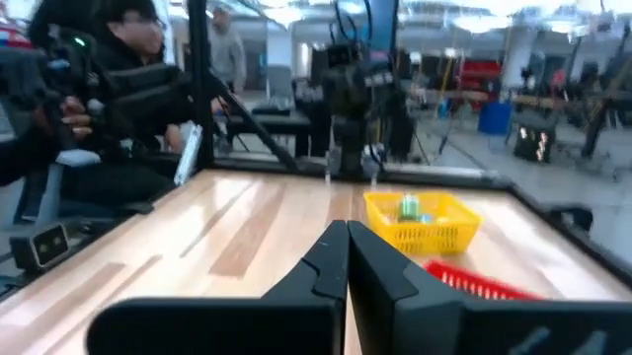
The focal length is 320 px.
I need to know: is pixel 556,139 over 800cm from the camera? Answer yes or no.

no

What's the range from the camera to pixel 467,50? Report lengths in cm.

Around 404.7cm.

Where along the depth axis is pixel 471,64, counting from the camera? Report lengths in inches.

It's roughly 160.9in from the lens.

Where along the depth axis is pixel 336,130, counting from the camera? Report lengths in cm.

Pixel 336,130 sits about 71.2cm away.

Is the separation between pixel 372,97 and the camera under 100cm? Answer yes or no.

yes

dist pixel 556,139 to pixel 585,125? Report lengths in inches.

Just about 13.0in.

